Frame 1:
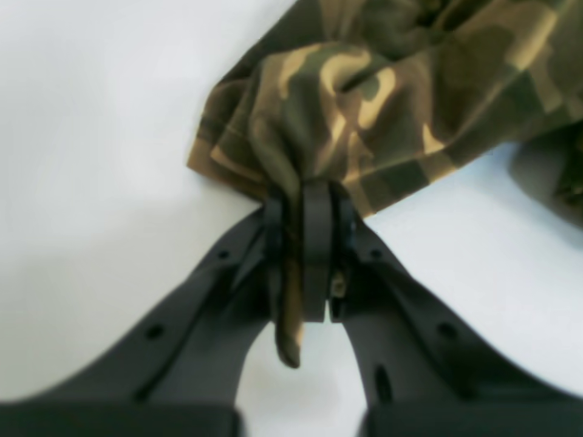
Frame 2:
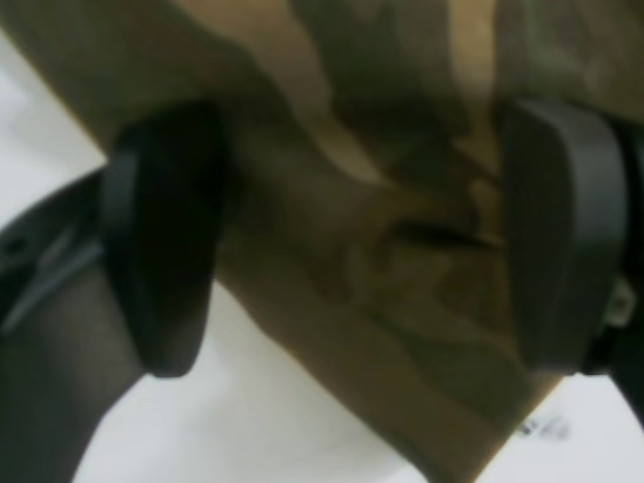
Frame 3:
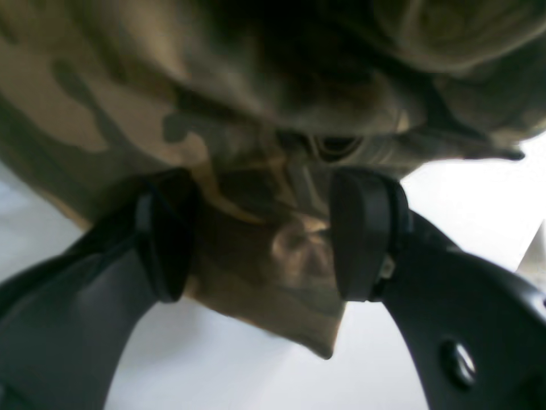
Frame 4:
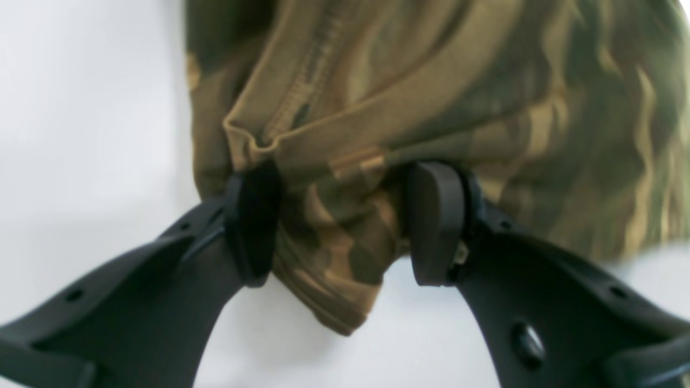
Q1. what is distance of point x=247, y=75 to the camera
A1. Approx. 9.4 centimetres.

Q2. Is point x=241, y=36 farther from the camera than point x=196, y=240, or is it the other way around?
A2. Point x=241, y=36.

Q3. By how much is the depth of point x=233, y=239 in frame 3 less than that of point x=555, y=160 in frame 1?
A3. 2.6 centimetres.

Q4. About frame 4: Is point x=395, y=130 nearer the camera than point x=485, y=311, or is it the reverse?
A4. Point x=485, y=311.

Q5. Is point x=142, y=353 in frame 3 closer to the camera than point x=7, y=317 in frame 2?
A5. No.

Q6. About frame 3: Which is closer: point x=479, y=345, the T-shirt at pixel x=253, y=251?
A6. Point x=479, y=345.

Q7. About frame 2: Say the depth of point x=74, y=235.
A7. Approx. 8.1 centimetres.

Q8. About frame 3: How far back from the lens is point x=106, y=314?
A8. Approx. 7.0 centimetres.

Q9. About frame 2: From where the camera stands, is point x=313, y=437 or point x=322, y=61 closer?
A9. Point x=322, y=61.

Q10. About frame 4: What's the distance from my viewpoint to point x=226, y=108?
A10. Approx. 9.5 centimetres.

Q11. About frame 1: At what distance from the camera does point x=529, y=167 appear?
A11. Approx. 13.4 centimetres.

